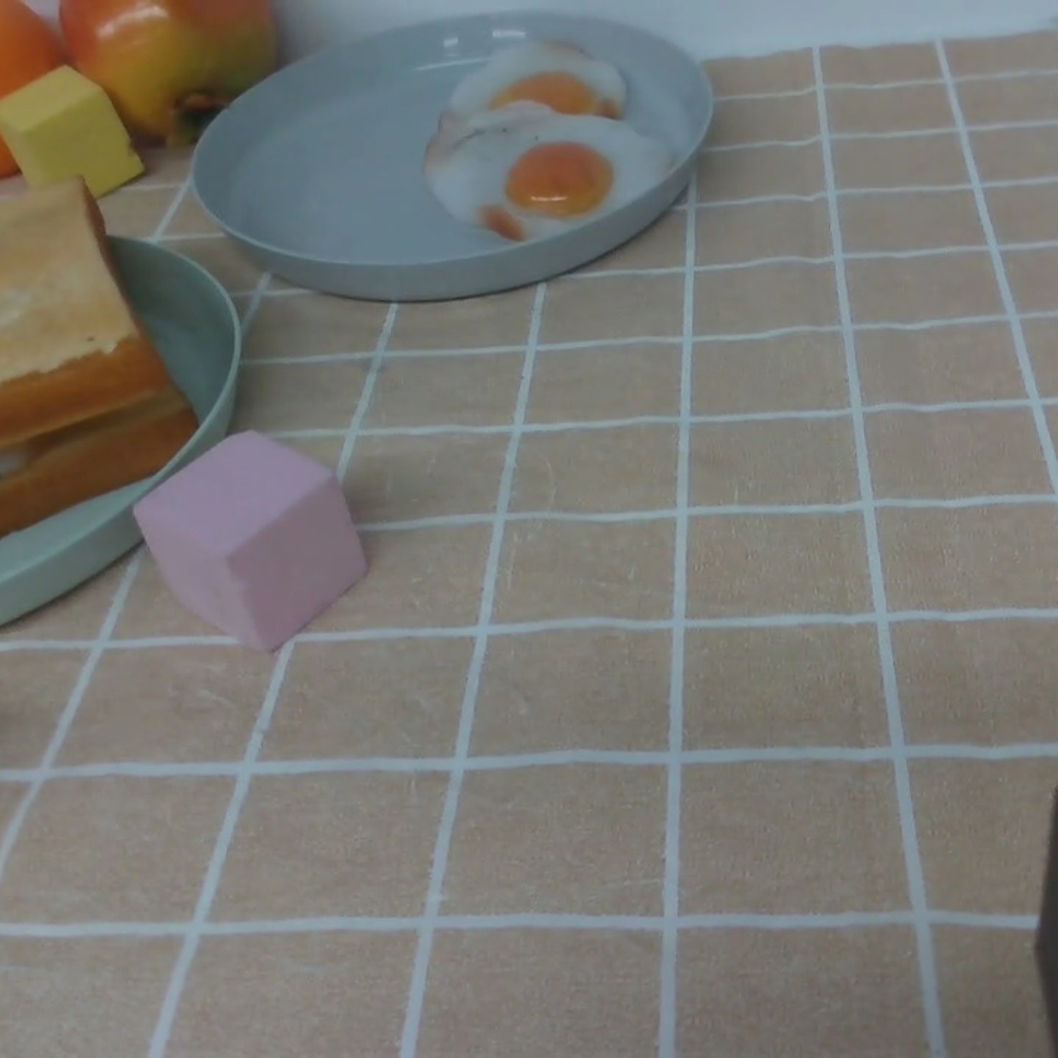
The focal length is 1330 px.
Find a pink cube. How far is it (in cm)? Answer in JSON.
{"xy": [244, 523], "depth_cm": 30.8}
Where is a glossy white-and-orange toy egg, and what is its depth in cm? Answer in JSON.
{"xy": [532, 171], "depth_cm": 46.2}
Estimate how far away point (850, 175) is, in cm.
46.5
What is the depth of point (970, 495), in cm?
33.9
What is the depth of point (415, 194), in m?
0.479
